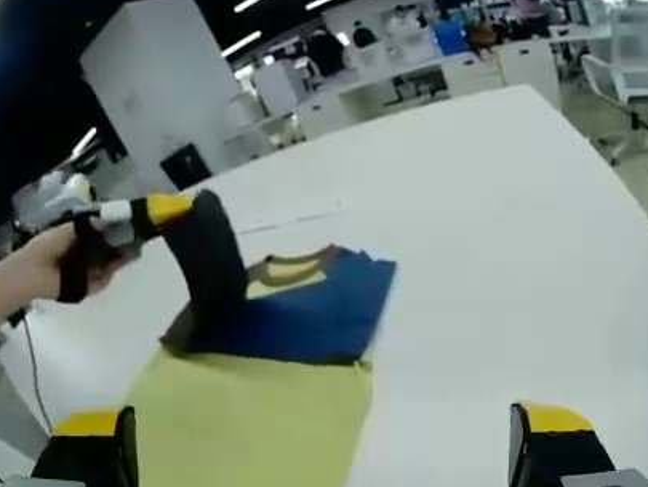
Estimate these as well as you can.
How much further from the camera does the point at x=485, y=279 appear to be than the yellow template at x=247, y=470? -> 7.7 cm
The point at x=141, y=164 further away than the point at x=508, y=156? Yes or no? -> yes
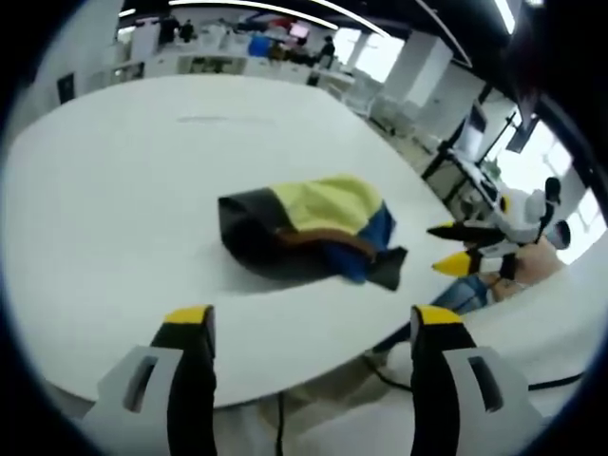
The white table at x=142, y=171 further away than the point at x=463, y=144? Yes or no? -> no
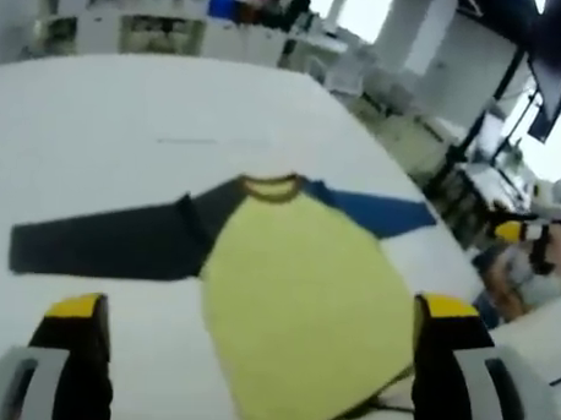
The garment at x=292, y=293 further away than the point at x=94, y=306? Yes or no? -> yes
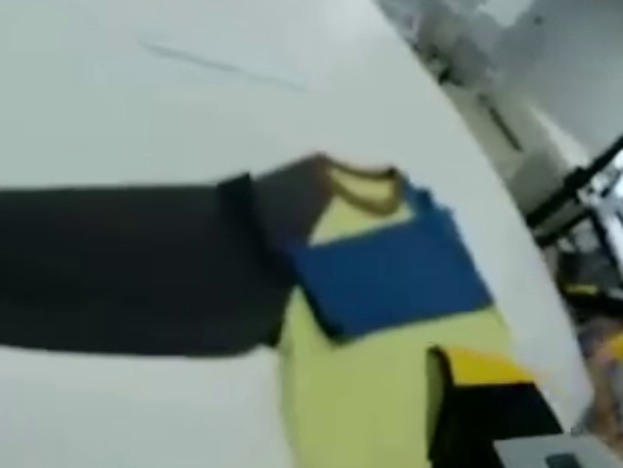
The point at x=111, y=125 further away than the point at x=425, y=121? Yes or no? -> no
